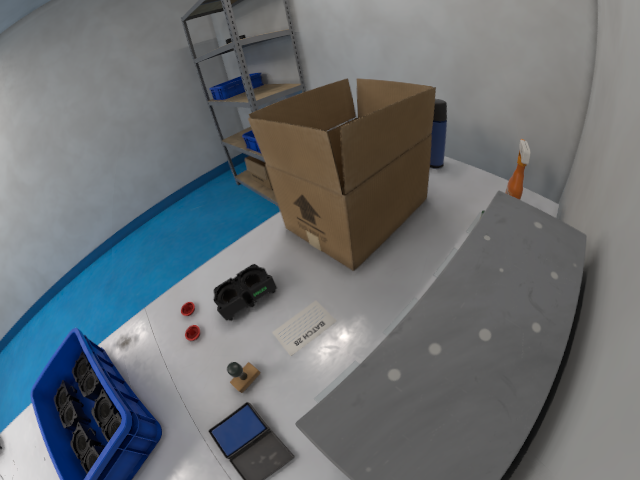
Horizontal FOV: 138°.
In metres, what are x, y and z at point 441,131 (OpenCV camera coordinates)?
(0.434, -0.387, 0.825)

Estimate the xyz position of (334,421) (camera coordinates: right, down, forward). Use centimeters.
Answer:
(1.1, 14.0, 17.1)

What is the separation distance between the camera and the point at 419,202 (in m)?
0.78

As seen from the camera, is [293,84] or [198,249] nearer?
[293,84]

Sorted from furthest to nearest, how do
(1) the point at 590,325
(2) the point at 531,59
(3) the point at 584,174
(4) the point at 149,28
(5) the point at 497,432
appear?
(4) the point at 149,28 > (2) the point at 531,59 > (3) the point at 584,174 > (1) the point at 590,325 > (5) the point at 497,432

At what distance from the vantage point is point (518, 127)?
0.84 m

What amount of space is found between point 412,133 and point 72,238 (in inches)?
124.23

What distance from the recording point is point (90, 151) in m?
1.78

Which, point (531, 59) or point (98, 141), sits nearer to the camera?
point (531, 59)

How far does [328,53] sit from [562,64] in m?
1.29

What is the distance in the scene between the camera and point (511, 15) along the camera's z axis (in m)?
0.55

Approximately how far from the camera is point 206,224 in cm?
225.6

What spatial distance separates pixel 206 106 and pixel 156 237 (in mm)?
1477

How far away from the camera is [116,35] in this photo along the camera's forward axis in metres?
1.40

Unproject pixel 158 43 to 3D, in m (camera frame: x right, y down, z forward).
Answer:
(-1.567, -1.906, 1.732)

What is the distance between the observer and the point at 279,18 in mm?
1405

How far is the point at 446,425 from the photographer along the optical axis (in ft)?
0.49

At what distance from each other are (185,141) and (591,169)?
3.09 metres

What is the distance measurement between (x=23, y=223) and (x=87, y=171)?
94.1 cm

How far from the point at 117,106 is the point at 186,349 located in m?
2.54

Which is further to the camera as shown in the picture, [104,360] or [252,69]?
[252,69]

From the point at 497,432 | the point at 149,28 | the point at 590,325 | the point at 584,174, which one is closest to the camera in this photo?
the point at 497,432

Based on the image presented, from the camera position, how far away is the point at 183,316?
2.066 feet
